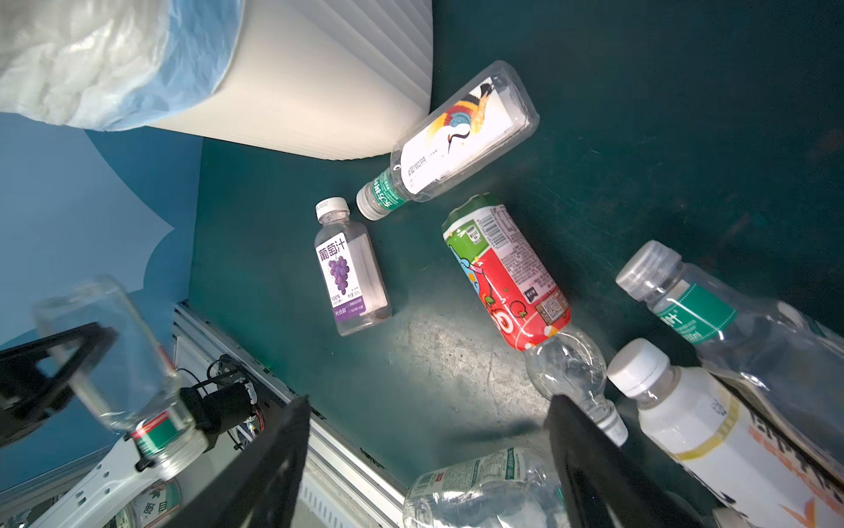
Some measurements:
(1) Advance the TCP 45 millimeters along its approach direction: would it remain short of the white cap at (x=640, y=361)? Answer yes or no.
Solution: Yes.
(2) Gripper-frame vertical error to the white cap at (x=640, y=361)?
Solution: Down by 71 millimeters.
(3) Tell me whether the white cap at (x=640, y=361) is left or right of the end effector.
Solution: Right.
